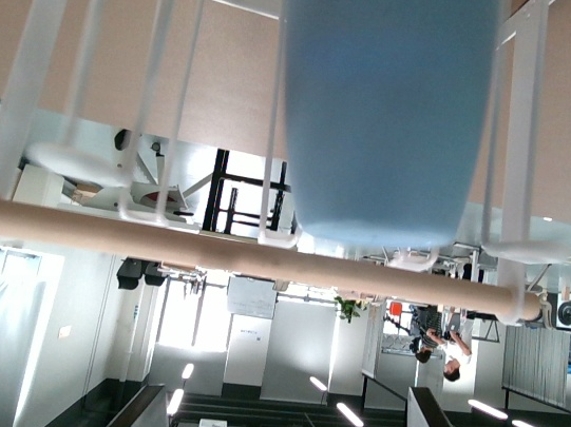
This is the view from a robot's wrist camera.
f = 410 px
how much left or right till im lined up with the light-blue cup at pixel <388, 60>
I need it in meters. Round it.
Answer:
Right 0.03 m.
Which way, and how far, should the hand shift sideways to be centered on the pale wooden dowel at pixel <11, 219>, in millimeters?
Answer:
Left 97 mm.
